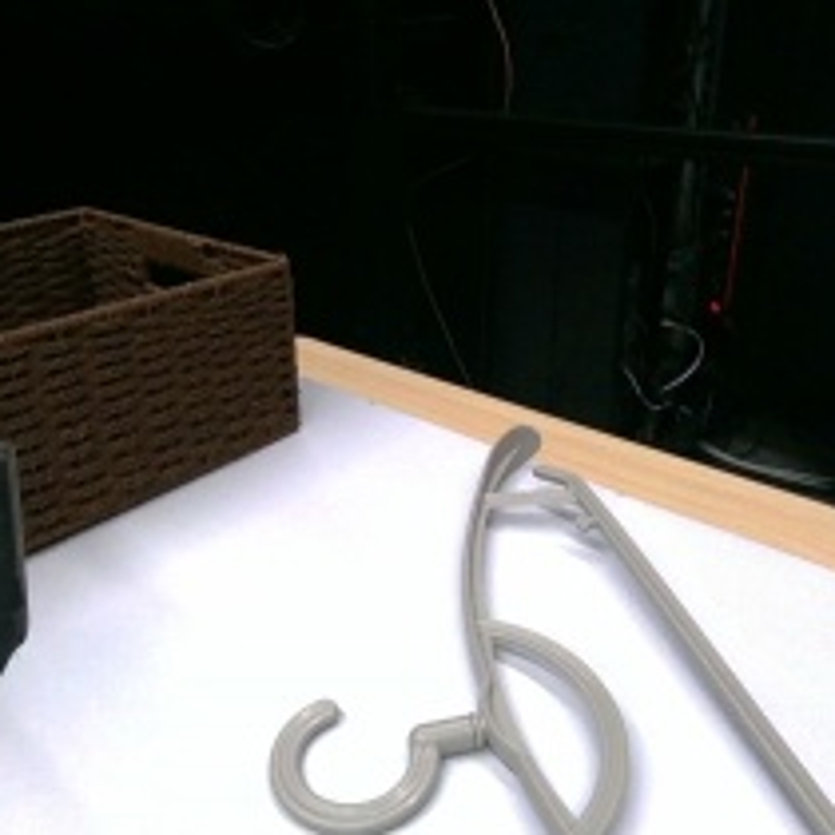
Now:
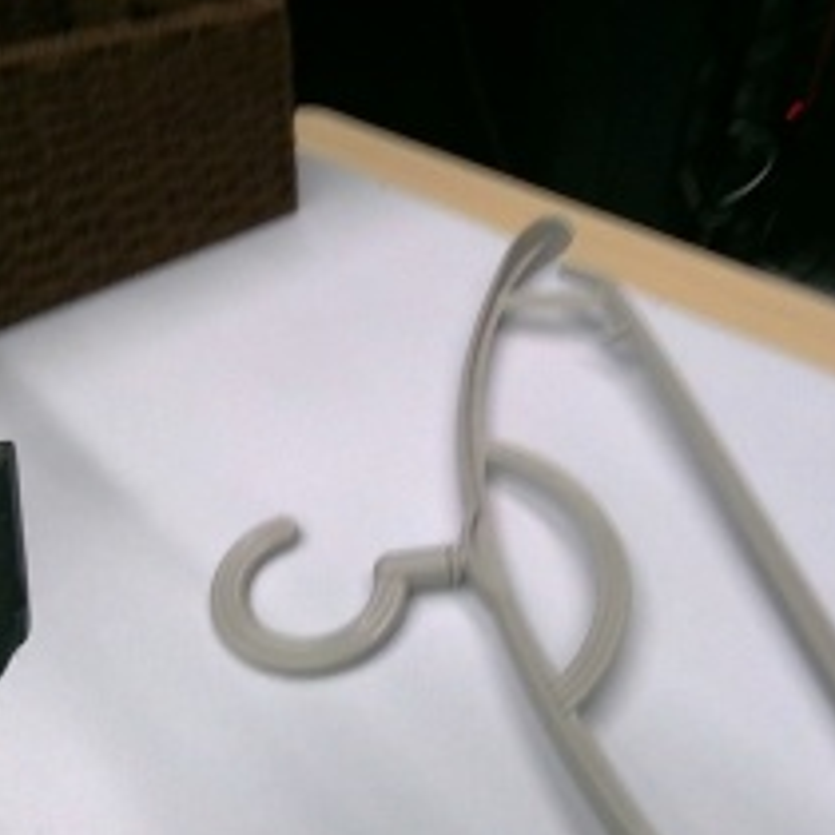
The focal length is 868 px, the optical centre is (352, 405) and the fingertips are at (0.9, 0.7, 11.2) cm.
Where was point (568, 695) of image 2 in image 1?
out of view
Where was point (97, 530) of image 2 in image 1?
[156, 722]
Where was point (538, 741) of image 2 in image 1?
out of view
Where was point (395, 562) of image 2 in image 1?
[427, 731]
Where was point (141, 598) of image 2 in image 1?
[205, 778]
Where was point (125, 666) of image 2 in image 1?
out of view
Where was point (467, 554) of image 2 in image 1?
[486, 721]
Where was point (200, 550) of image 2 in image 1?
[250, 735]
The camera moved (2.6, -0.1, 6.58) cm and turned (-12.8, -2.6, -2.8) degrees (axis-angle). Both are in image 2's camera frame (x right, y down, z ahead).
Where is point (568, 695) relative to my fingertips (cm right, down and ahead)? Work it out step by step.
In image 1: out of view, so can't triangulate
Depth ≈ 25.1 cm
Right of the camera = (x − centre x) × depth / focal length = (568 − 352) × 25.1 / 868 = 6.2 cm
Down from the camera = (y − centre y) × depth / focal length = (695 − 405) × 25.1 / 868 = 8.4 cm
Offset = (right, down, depth) − fingertips = (6.2, 8.4, 25.1) − (0.9, 0.7, 11.2) = (5.3, 7.7, 13.9) cm
Between the fingers? no
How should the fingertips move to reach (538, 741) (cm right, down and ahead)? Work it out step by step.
In image 1: out of view, so can't triangulate
Depth ≈ 24.7 cm
Right of the camera = (x − centre x) × depth / focal length = (538 − 352) × 24.7 / 868 = 5.3 cm
Down from the camera = (y − centre y) × depth / focal length = (741 − 405) × 24.7 / 868 = 9.6 cm
Offset = (right, down, depth) − fingertips = (5.3, 9.6, 24.7) − (0.9, 0.7, 11.2) = (4.4, 8.9, 13.5) cm
Between the fingers? no
